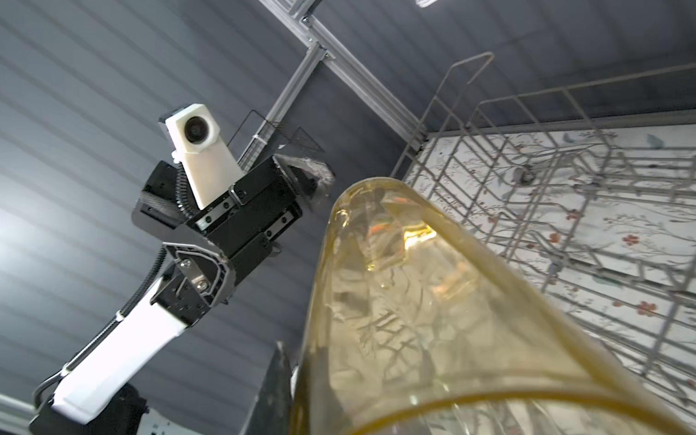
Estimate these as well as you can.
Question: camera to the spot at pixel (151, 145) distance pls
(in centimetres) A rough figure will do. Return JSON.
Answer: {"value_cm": 62}

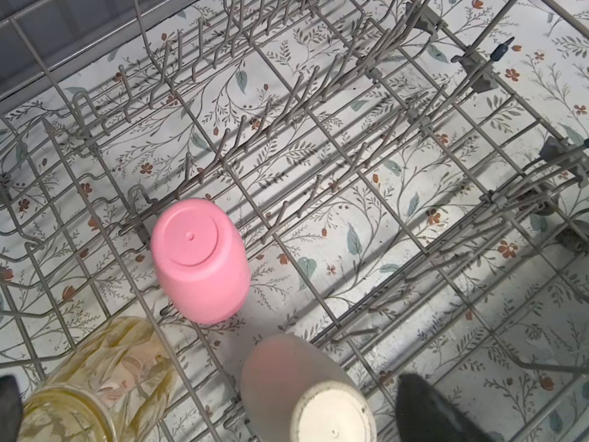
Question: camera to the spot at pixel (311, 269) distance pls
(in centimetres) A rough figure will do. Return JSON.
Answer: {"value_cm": 42}

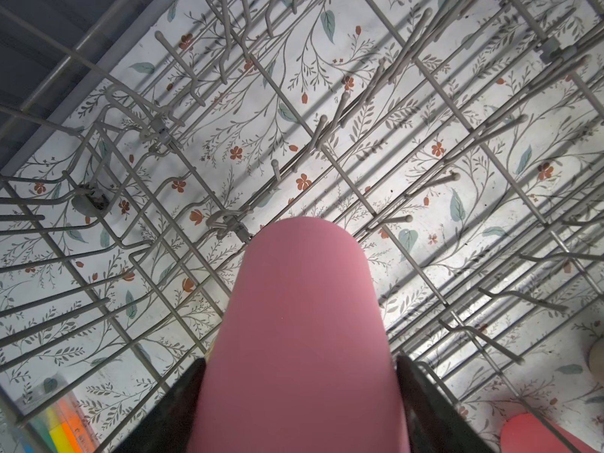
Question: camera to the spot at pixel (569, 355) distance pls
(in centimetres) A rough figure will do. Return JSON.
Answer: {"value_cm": 26}

